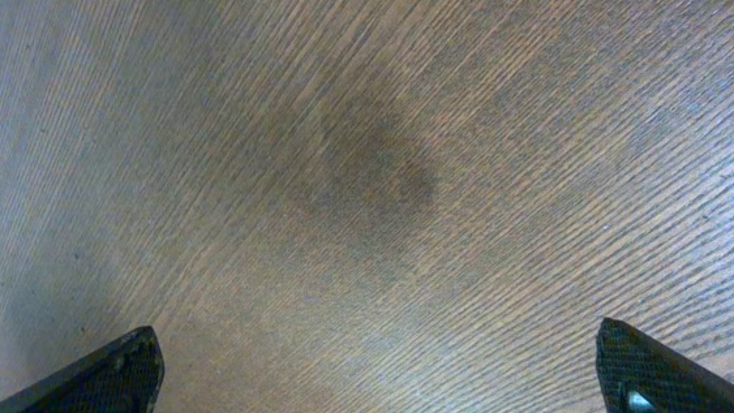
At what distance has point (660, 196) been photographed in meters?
0.142

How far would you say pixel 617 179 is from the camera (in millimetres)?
145

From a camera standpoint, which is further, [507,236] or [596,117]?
[507,236]

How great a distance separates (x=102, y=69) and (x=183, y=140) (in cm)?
5.8

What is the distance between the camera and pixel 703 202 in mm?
138

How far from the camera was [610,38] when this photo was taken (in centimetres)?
13.4

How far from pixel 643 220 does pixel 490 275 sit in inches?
2.23

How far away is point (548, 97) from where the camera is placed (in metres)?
0.145

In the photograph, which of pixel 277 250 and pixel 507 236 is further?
pixel 277 250

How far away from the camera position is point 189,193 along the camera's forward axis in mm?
211

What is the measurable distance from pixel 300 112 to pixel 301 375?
13.3 centimetres

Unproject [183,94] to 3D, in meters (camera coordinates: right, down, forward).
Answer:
(-0.087, -0.053, 0.196)

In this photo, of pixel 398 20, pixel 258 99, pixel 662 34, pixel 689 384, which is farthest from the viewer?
pixel 258 99

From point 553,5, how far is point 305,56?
0.304 ft

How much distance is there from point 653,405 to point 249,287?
17.8 centimetres

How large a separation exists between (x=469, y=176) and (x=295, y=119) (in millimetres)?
77

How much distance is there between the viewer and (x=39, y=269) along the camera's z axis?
27.2 cm

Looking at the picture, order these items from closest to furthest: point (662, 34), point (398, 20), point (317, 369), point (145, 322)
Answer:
1. point (662, 34)
2. point (398, 20)
3. point (317, 369)
4. point (145, 322)

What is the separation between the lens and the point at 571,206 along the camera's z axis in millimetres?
153

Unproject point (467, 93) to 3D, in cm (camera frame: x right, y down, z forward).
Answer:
(3.7, -4.1, 15.4)

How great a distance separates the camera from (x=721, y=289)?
14.4 cm

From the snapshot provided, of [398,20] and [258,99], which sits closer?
[398,20]

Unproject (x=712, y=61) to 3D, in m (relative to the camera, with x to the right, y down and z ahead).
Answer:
(0.105, -0.044, 0.127)
